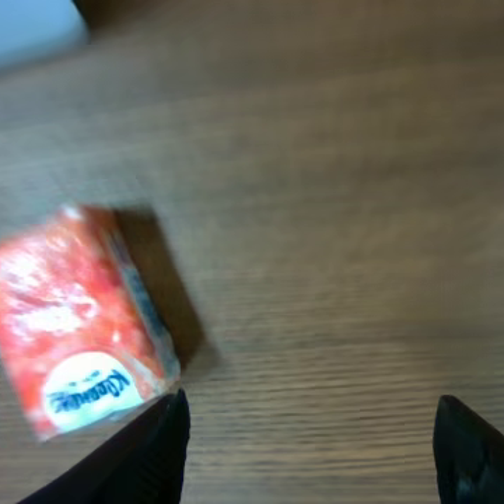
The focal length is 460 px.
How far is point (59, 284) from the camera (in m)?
0.156
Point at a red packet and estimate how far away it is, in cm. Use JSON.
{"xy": [60, 301], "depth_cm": 15.6}
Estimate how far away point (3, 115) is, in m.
0.187
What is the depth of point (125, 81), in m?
0.179
